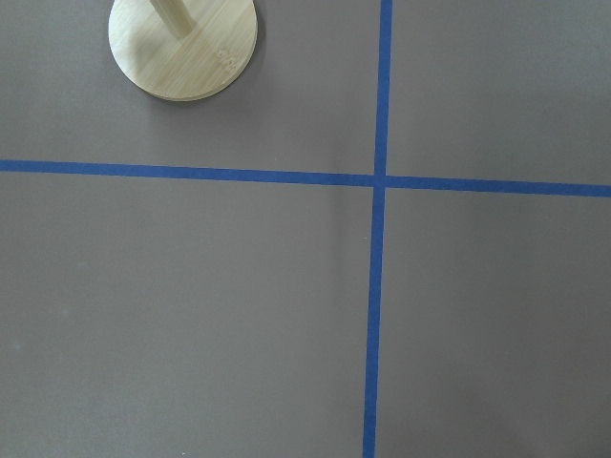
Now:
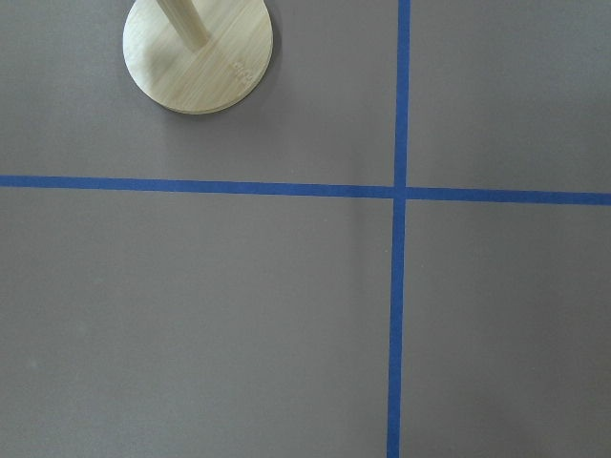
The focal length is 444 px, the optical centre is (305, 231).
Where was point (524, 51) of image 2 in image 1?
[502, 44]
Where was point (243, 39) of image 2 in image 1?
[228, 28]
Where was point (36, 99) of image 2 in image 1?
[22, 84]
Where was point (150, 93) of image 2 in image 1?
[135, 79]
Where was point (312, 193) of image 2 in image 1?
[294, 180]
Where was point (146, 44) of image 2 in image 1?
[131, 31]
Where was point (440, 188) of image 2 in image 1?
[419, 177]
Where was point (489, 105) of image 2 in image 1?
[467, 97]
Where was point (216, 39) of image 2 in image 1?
[201, 27]
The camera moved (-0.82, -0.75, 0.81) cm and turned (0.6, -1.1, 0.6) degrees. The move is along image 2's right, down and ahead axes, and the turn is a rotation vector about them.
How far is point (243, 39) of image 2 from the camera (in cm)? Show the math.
Match in image 1: (228, 28)
Lens distortion: small
With the camera's turn undone = (228, 28) rotated by (-0.6, 1.1, -0.6) degrees = (235, 35)
Disparity in x = 235 − 243 = -8 px, too small to triangulate
Depth ≈ 37.0 cm
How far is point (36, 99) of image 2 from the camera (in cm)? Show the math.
Match in image 1: (22, 84)
Lens distortion: small
With the camera's turn undone = (22, 84) rotated by (-0.6, 1.1, -0.6) degrees = (33, 94)
Disparity in y = 94 − 99 = -5 px, too small to triangulate
Depth ≈ 39.1 cm
